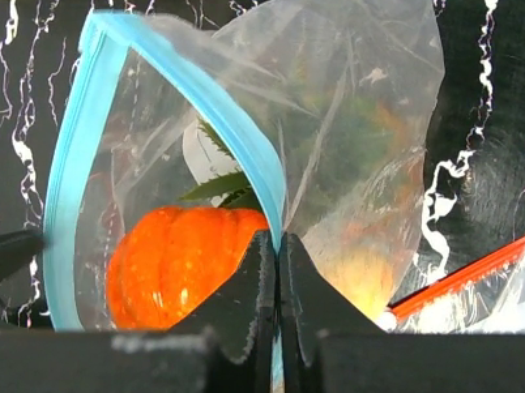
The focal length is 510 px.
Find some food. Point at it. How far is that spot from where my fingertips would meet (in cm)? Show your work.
Where the fingertips would meet: pixel (277, 243), depth ~ 14.9 cm
Food: pixel (180, 252), depth ~ 19.2 cm
Ahead = object depth - fingertip depth = 19.2 - 14.9 = 4.3 cm
Right of the fingertips ~ -3.7 cm
Down from the fingertips ~ 0.9 cm
Total distance = sqrt(ahead**2 + right**2 + down**2) = sqrt(4.3**2 + (-3.7)**2 + 0.9**2) = 5.7 cm
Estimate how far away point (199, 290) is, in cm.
18.5
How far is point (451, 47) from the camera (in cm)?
36.8
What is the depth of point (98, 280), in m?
0.22
